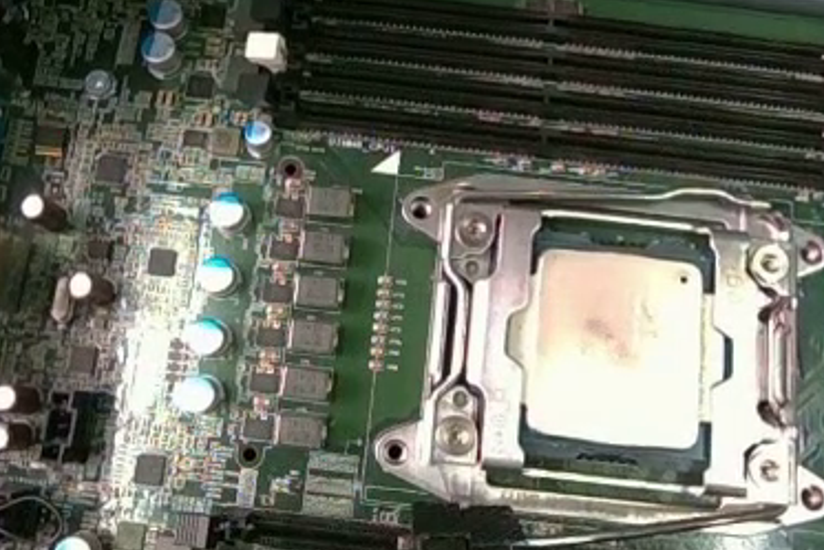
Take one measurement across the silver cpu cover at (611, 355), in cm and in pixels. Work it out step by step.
True span ≈ 7.4 cm
Edges: (601, 520), (622, 193)
Span in pixels = √((622 - 601)² + (520 - 193)²) = 328 px
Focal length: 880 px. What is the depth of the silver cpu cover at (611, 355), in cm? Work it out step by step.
Distance from the camera = focal length · true span / span in pixels = 880 · 7.4 / 328 = 19.9 cm
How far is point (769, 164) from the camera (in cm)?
21.2
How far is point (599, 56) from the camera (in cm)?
21.6
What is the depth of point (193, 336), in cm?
19.3
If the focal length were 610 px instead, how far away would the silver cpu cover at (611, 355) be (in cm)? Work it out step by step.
Distance from the camera = focal length · true span / span in pixels = 610 · 7.4 / 328 = 13.8 cm
